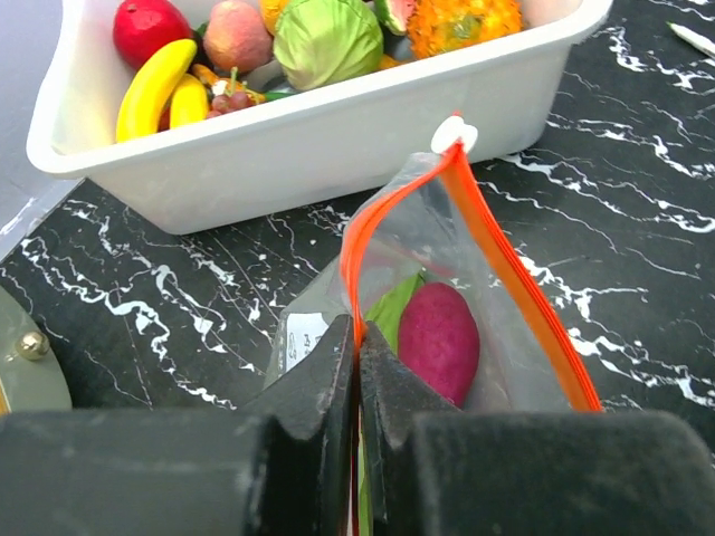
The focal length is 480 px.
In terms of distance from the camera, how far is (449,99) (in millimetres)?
340

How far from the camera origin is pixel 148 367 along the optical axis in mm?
417

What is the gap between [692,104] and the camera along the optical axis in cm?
42.1

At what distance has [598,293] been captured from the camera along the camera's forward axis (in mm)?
365

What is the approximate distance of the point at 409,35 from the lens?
45.3 cm

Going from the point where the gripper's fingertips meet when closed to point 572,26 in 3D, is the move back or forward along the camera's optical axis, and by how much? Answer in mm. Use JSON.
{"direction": "forward", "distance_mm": 150}

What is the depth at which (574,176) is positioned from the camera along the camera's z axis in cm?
41.4

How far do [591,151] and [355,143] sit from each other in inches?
8.46

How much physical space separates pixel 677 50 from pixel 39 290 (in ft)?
2.180

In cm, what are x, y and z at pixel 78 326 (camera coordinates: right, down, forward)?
(-26.1, 5.5, 45.3)

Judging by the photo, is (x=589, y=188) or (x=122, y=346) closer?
(x=589, y=188)

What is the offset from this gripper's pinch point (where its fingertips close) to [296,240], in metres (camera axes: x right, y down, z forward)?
(-0.055, -0.045, 0.296)

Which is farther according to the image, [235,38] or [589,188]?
[235,38]

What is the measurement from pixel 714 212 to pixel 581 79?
0.574ft

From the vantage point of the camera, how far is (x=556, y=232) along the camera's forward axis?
1.291ft

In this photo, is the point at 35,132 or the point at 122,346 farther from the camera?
the point at 122,346

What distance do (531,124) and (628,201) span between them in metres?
0.102

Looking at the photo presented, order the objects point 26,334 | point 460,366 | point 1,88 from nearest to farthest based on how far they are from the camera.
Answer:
point 460,366, point 26,334, point 1,88

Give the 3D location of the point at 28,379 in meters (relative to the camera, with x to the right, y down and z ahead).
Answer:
(-0.245, 0.083, 0.357)

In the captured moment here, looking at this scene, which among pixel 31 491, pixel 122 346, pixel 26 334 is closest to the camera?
pixel 31 491

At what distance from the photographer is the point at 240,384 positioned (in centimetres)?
39.2

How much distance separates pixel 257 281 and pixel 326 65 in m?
0.204

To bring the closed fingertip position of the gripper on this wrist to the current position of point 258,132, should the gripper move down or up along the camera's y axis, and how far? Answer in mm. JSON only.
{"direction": "up", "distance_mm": 114}

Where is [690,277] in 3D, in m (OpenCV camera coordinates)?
(0.250, 0.007, 0.355)

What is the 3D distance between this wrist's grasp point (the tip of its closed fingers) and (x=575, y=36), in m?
0.261

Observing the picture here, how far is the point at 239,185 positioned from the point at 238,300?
0.334ft

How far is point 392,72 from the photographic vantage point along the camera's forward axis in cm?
31.0
